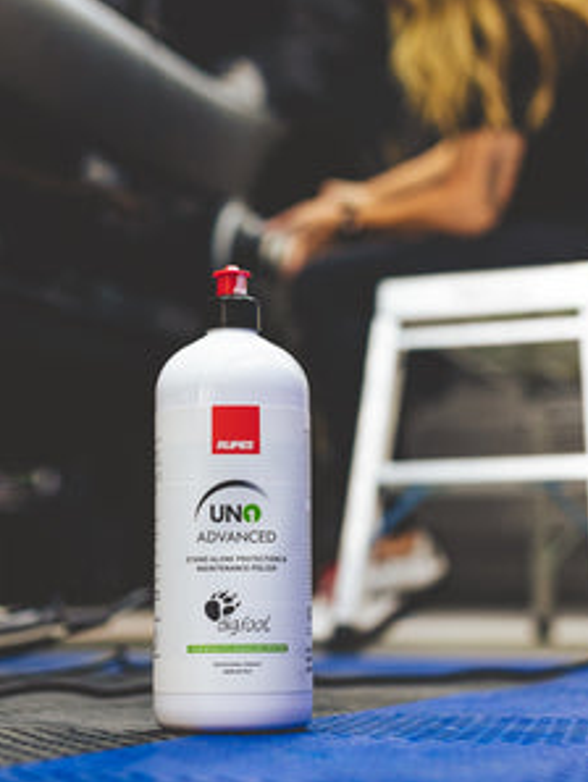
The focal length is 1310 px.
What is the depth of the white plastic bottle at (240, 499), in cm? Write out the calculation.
Edges: (231, 264), (231, 731)
Real size ≈ 33.3 cm
Apparent size = 731 - 264 = 467 px
Depth = focal length * real size / apparent size = 1310 * 33.3 / 467 = 93.4 cm
